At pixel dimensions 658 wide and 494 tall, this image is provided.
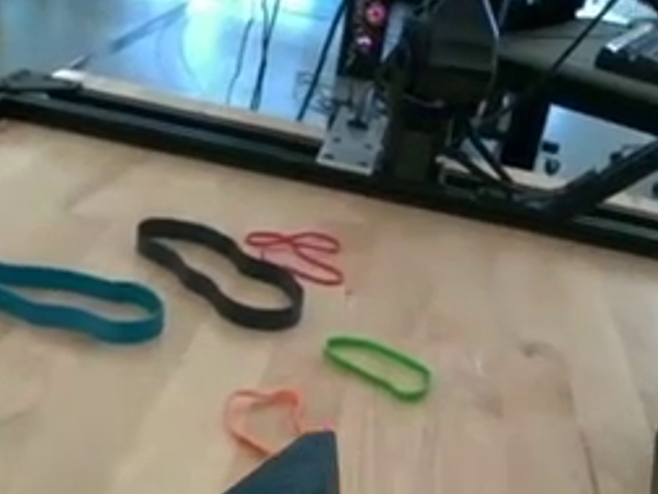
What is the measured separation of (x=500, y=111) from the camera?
1.172 metres

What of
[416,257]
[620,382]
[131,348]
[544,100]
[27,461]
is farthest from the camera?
[544,100]

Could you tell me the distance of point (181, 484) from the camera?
392 mm

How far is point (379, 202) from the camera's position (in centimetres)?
75.9

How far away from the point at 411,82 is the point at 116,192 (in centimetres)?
26.0

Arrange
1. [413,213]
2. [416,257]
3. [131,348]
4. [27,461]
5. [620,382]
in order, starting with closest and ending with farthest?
[27,461] < [131,348] < [620,382] < [416,257] < [413,213]

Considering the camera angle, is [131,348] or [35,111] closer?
[131,348]

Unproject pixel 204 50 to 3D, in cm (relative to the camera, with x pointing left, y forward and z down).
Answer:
(59.1, 429.3, -95.0)

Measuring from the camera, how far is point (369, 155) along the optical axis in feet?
2.612

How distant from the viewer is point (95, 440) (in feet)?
1.353

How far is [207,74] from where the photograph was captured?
391.3 centimetres

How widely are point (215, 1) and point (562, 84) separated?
4.404 m

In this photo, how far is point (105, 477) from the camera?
1.276ft

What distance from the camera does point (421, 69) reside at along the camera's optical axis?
716mm

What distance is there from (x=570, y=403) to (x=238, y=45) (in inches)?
164.10

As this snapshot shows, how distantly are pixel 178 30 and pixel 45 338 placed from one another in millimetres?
4339

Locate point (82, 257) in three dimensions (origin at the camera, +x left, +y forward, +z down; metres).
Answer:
(0.160, 0.576, 0.008)

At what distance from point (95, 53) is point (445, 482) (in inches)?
159.85

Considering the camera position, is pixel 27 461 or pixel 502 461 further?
pixel 502 461

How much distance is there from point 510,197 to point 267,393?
15.36 inches

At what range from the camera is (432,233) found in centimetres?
71.1

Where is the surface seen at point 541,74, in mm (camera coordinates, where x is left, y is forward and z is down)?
(-296, 1166, -238)

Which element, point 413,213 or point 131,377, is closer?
point 131,377
